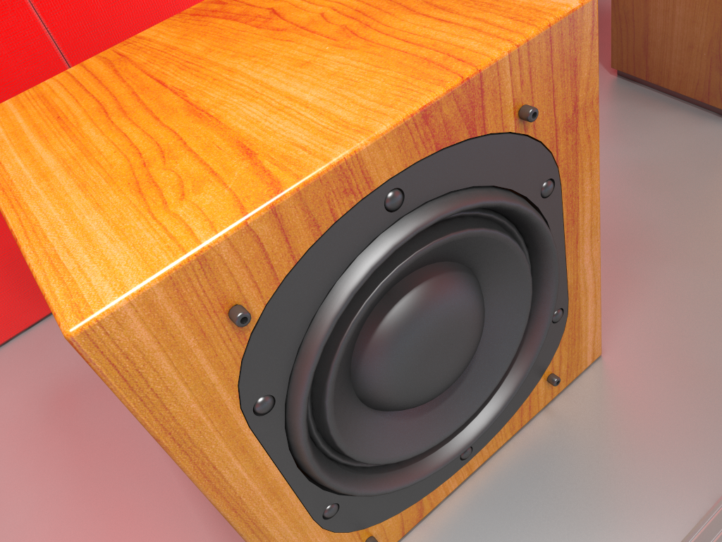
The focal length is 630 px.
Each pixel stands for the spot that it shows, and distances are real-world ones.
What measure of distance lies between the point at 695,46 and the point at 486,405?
60cm

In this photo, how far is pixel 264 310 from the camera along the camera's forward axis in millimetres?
335

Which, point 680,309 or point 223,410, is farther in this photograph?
point 680,309

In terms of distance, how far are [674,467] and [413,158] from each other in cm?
37

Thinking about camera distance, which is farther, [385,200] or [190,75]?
[190,75]

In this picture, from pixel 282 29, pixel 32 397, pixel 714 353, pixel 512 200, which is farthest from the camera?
pixel 32 397

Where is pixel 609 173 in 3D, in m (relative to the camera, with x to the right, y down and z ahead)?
(0.32, -0.13, 0.81)

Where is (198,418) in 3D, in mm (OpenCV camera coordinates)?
(-89, 80, 341)

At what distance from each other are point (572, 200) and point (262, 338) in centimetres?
26

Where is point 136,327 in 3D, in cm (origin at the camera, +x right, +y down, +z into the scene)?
(-11, 3, 29)

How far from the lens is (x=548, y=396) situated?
59 cm

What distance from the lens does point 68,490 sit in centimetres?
67

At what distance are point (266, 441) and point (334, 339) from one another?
7 cm

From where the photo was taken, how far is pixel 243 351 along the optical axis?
339 millimetres

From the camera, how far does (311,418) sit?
0.41m

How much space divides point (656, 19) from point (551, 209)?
560mm

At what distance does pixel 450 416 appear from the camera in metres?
0.50

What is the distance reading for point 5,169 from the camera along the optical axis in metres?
0.42

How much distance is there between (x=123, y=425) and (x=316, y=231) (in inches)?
19.7

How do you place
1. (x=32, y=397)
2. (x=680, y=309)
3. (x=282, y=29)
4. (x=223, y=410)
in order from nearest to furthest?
(x=223, y=410) < (x=282, y=29) < (x=680, y=309) < (x=32, y=397)

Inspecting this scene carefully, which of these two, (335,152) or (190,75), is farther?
(190,75)

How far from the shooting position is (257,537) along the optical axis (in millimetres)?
417

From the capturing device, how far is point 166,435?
1.09 ft
